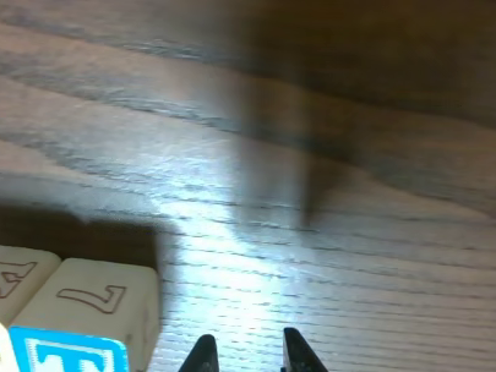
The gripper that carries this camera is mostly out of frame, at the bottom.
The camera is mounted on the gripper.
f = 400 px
From the wrist cam's point of view, where is the blue-edged block at 74,365 relative to the gripper's aim, horizontally and vertically in m? Digits only. Positive means right and up. -> [-0.042, -0.006]
distance from camera to the blue-edged block at 74,365 in m? Digits only. -> 0.102
